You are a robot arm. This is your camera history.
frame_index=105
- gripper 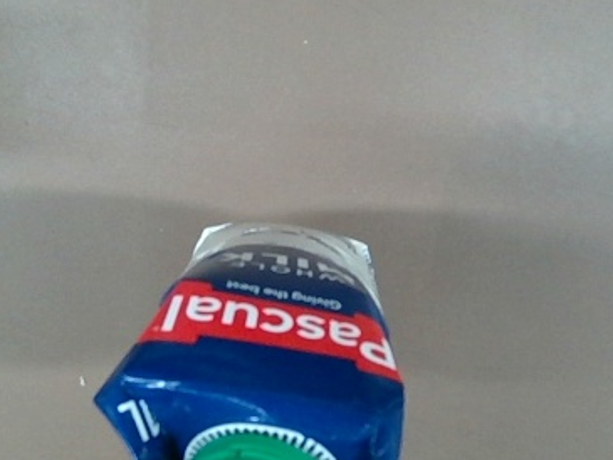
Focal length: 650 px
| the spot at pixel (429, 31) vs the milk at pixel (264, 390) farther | The spot at pixel (429, 31) |
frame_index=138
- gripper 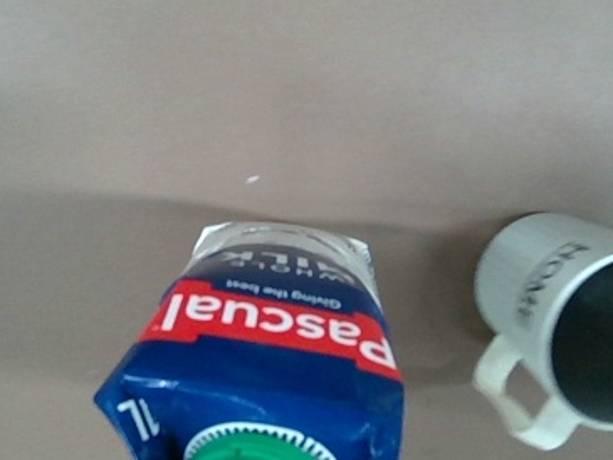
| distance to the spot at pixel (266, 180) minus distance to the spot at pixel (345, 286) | 0.174 m |
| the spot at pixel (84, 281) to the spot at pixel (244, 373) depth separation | 0.220 m |
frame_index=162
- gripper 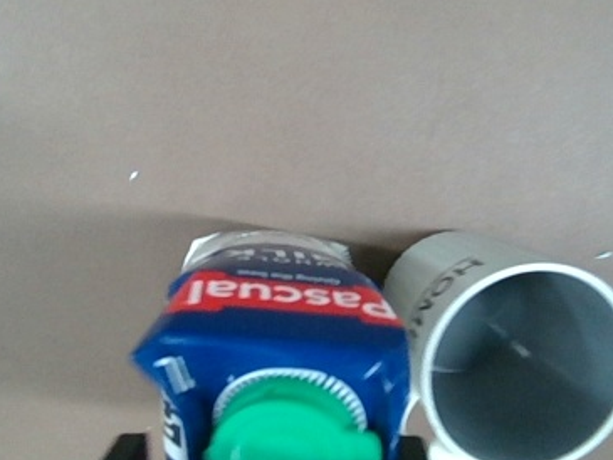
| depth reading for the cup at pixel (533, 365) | 0.297 m |
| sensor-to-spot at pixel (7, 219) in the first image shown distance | 0.371 m |
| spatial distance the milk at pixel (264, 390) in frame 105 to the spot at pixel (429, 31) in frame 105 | 0.294 m |
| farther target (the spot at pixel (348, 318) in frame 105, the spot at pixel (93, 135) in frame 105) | The spot at pixel (93, 135) in frame 105 |
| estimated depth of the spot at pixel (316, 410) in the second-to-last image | 0.119 m |
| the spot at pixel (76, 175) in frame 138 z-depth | 0.333 m |
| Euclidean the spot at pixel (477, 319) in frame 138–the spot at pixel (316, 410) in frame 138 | 0.262 m |
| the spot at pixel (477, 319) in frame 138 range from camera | 0.363 m |
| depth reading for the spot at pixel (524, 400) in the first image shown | 0.413 m |
